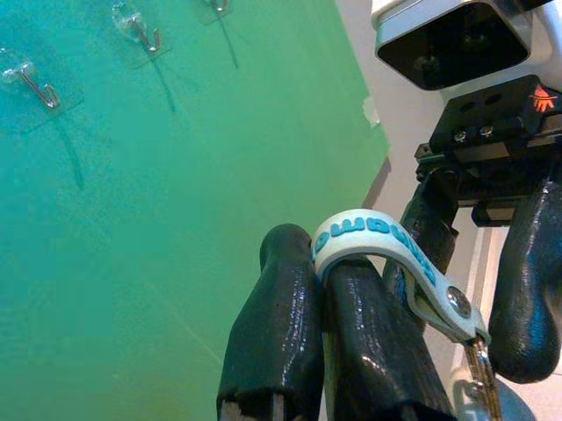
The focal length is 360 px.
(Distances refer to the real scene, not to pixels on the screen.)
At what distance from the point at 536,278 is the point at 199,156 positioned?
0.254 m

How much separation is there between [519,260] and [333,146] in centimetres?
37.1

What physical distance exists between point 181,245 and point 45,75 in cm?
14.6

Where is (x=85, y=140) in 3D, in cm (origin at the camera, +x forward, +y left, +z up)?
(23.5, 13.3, 5.0)

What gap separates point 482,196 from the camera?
0.518 feet

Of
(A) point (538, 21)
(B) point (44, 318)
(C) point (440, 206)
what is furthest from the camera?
(B) point (44, 318)

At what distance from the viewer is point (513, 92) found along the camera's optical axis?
0.134m

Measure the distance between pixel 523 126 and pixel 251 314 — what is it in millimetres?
117

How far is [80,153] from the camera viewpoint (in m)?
0.232

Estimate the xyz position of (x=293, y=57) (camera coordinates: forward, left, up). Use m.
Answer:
(0.412, -0.010, 0.184)

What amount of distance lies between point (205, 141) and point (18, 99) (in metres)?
0.134

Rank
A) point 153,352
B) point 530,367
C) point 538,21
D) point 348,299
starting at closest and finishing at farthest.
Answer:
point 348,299, point 530,367, point 538,21, point 153,352

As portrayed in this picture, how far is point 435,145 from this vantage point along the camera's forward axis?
6.08 inches

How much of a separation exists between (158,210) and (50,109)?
9.6 cm

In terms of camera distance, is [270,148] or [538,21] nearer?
[538,21]

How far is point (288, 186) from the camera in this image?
1.286 ft

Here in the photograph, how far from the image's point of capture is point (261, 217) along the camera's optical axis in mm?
356

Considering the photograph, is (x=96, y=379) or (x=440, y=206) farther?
(x=96, y=379)

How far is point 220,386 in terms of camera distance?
2.45 inches

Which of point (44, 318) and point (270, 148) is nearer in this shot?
point (44, 318)

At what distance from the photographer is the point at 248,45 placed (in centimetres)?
35.4

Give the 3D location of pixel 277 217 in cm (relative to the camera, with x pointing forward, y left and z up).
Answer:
(37.3, 0.9, -0.3)

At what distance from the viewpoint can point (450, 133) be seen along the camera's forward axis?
148 mm
